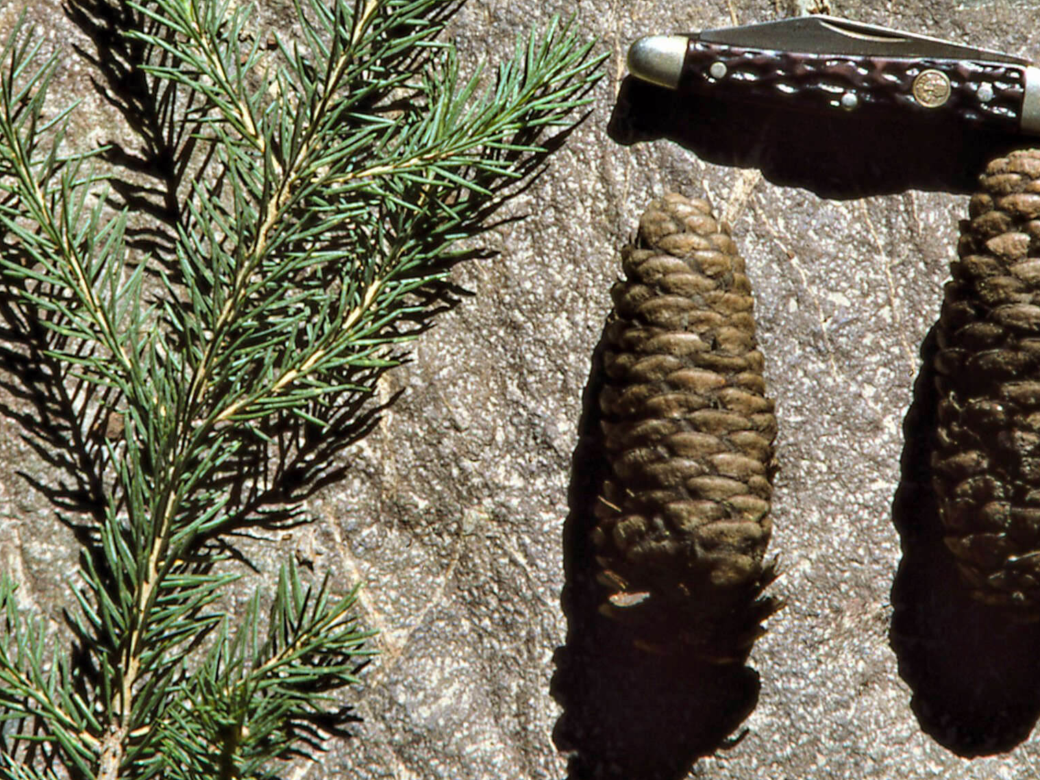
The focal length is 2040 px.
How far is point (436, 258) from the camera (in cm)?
41.9
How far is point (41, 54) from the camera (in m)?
0.421
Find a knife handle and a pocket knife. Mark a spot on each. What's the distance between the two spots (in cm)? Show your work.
Knife handle: at (859, 83), depth: about 41.9 cm
Pocket knife: at (859, 75), depth: about 41.9 cm
Offset in the image plane: about 0.2 cm
Depth offset = 41.9 - 41.9 = 0.0 cm
Total distance = sqrt(offset in the image plane^2 + depth offset^2) = sqrt(0.2^2 + 0.0^2) = 0.2 cm
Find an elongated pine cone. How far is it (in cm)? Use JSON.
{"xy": [1023, 387], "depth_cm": 39.8}
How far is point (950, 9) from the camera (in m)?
0.434
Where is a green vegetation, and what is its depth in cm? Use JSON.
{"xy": [163, 346], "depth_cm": 39.1}
